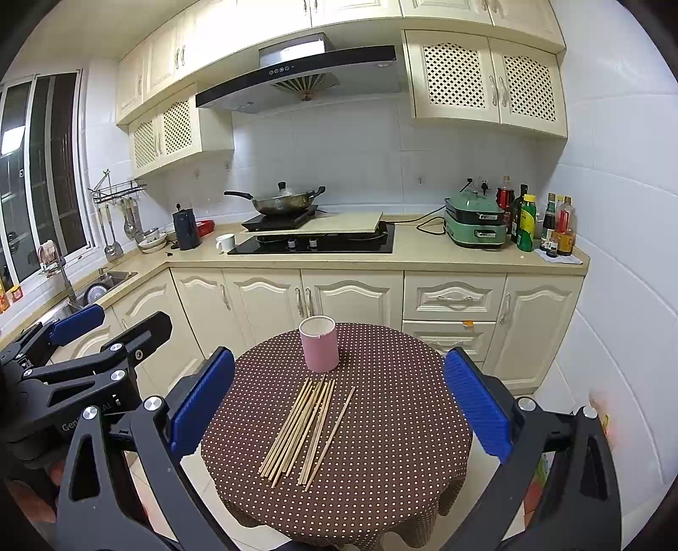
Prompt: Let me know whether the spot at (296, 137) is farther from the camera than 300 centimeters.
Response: no

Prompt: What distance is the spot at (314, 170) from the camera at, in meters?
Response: approx. 1.37 meters

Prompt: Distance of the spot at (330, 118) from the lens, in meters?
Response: approx. 1.22 meters

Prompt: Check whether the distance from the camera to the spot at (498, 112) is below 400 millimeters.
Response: no

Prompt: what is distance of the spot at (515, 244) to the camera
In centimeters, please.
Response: approx. 95 centimeters

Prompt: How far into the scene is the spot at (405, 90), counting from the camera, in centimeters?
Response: approx. 106 centimeters

